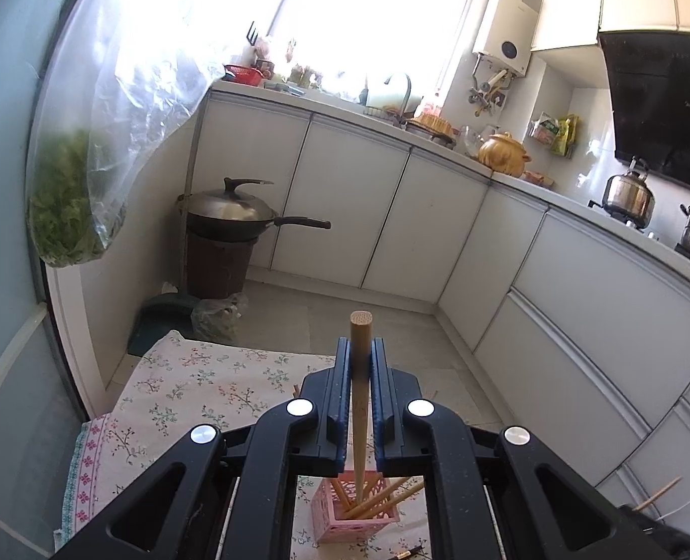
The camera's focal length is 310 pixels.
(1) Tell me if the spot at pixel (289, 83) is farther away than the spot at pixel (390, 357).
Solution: yep
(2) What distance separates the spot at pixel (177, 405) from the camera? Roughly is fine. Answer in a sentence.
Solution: The camera is 398 millimetres from the spot at pixel (177, 405).
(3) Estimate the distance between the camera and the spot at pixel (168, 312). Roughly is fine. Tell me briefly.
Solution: Roughly 836 millimetres.
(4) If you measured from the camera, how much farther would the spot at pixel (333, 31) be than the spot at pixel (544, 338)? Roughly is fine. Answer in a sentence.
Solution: My estimate is 525 millimetres.
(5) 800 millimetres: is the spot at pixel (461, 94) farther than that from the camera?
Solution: yep
